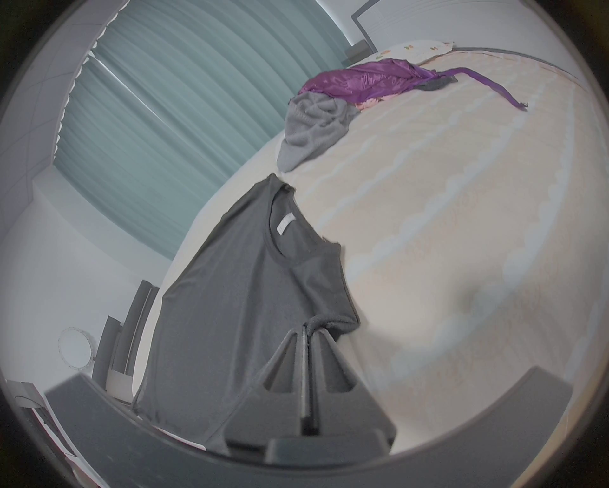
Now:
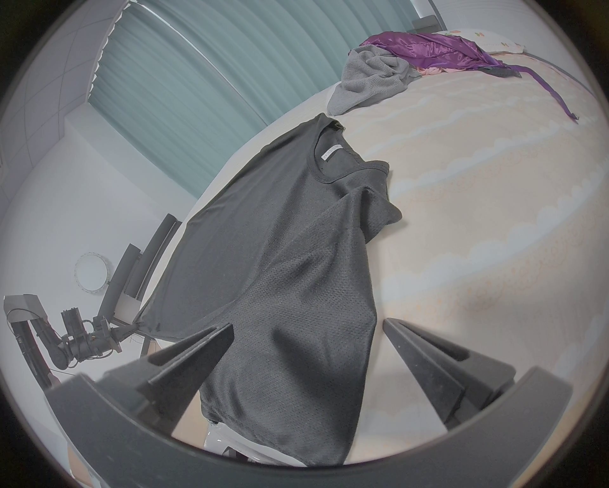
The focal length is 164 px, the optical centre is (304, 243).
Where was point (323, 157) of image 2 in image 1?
[278, 230]
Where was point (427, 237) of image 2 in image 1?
[388, 325]
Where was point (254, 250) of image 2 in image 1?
[231, 343]
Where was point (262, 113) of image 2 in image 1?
[220, 167]
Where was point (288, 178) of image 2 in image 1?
[249, 255]
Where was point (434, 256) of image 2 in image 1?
[396, 346]
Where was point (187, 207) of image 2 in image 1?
[161, 272]
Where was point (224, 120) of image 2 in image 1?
[185, 179]
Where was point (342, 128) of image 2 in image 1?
[292, 189]
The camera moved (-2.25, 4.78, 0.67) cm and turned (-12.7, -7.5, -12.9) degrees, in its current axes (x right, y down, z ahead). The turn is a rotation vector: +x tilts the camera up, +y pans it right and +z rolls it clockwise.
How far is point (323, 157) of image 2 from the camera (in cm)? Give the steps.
In image 1: (278, 230)
Lens distortion: too large to triangulate
Depth by eye ~ 20.9 cm
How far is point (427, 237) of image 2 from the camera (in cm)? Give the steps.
In image 1: (388, 325)
Lens distortion: too large to triangulate
Depth by eye ~ 8.9 cm
